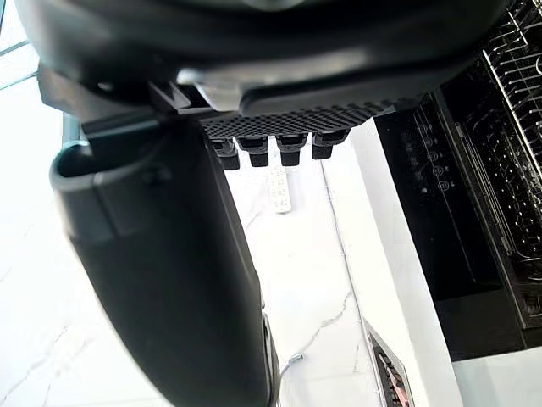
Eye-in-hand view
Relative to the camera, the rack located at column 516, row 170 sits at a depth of 396 mm.
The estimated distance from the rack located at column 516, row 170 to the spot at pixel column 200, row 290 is 525 mm.
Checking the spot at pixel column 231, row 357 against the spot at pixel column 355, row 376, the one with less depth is the spot at pixel column 231, row 357.
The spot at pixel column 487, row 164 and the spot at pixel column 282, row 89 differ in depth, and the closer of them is the spot at pixel column 282, row 89.
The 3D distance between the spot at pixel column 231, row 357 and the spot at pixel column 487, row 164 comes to 495 mm.
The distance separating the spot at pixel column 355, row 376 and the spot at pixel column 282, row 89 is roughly 544 mm.
